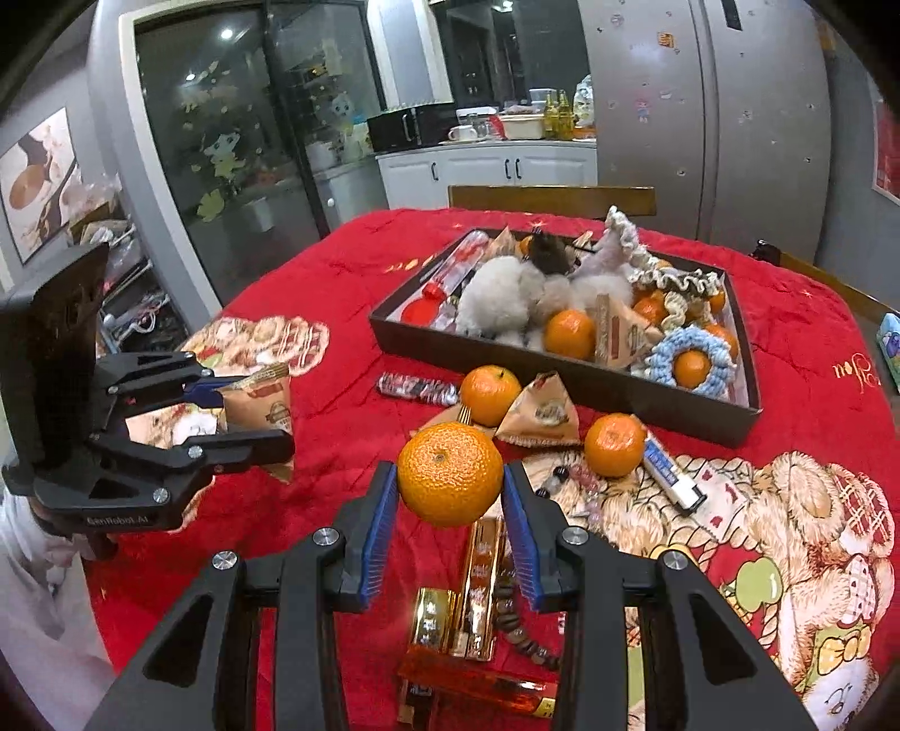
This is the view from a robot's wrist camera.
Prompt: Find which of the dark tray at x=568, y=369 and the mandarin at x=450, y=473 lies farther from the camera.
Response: the dark tray

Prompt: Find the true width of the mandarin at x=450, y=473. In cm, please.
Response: 3.6 centimetres

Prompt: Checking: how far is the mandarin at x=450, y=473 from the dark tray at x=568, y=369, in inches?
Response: 5.5 inches

